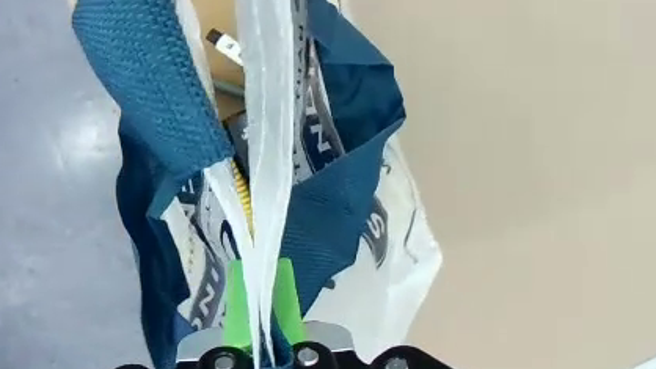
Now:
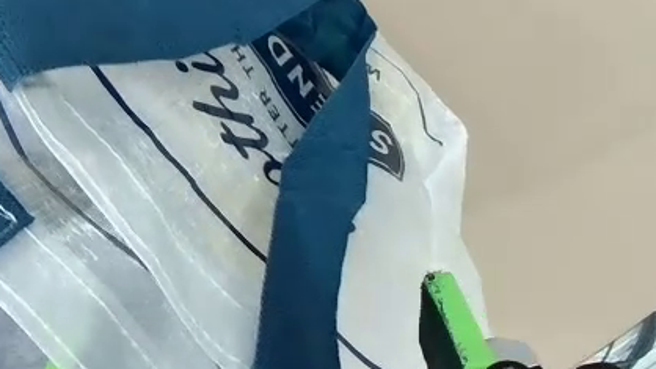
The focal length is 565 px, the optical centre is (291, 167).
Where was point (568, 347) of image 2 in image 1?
out of view
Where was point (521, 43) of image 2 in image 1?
[502, 134]
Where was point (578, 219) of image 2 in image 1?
[525, 297]
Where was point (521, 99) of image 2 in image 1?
[491, 184]
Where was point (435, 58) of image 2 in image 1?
[418, 135]
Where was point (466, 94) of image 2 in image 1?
[441, 172]
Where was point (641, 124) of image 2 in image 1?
[602, 224]
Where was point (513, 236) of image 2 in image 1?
[461, 301]
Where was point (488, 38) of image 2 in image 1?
[472, 125]
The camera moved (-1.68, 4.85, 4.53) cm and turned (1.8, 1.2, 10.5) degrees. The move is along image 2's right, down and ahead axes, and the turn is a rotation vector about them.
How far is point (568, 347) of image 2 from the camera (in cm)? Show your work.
Same point in image 1: out of view, so can't triangulate
Depth ≈ 45.0 cm
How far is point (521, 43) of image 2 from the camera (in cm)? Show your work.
Same point in image 1: (502, 134)
Lens distortion: too large to triangulate
Depth ≈ 38.2 cm
